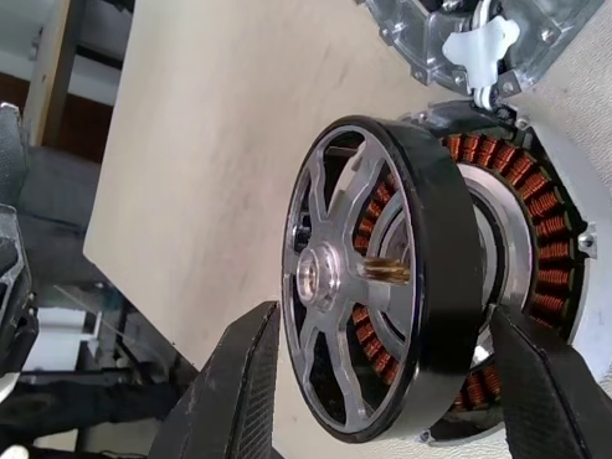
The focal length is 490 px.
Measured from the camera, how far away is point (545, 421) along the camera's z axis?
0.07 m

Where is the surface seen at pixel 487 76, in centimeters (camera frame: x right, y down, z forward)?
(4.5, -3.8, 12.0)

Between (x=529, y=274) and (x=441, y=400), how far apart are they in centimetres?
4.0

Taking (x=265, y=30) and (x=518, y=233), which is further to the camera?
(x=265, y=30)

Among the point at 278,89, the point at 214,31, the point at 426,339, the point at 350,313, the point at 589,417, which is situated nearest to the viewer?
the point at 589,417

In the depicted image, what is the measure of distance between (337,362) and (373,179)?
44 mm

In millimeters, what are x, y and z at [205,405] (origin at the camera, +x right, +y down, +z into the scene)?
(-14, 25, 70)

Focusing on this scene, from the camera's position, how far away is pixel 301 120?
264 millimetres

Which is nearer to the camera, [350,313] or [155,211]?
[350,313]

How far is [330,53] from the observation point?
0.820 ft

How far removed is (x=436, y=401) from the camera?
3.70 inches

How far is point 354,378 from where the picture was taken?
10.9cm

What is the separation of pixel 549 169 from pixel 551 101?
0.103ft

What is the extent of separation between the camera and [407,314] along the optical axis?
0.10 meters

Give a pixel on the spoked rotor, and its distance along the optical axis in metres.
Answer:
(370,277), 0.110 metres

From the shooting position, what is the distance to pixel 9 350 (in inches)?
6.56

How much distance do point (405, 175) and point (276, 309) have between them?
0.04 meters

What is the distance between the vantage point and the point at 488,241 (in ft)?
0.40
